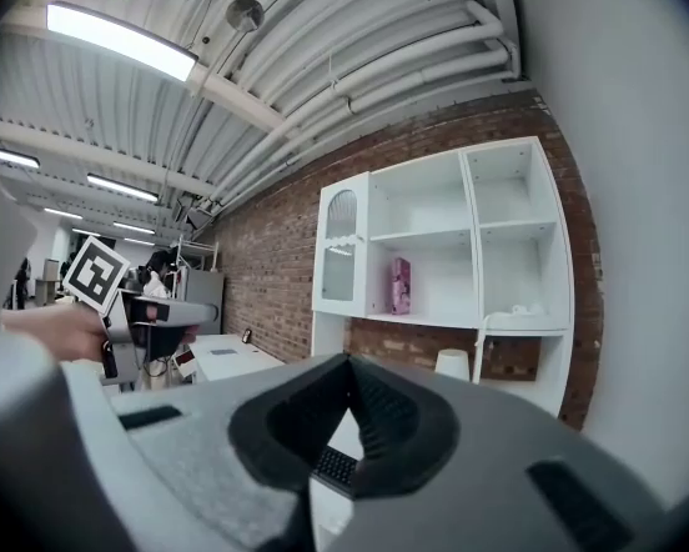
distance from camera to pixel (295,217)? Depth: 1588 millimetres.
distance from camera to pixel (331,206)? Depth: 907 millimetres.
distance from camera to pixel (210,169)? Depth: 2094 millimetres.
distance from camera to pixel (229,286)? Depth: 2303 millimetres.
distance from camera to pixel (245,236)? Depth: 2178 millimetres.
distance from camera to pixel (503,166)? Depth: 550 millimetres.
